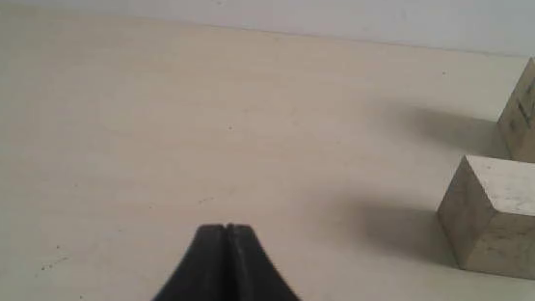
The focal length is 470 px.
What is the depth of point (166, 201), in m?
0.376
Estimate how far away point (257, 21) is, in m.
0.659
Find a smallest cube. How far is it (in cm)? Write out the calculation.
Location: (487, 209)
Opposite edges: (486, 157), (486, 272)
Size in the image = 272 - 157 = 115 px
Real size ≈ 7.9 cm
Depth = focal length × real size / size in the image = 470 × 7.9 / 115 = 32.3 cm
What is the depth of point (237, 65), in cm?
57.8
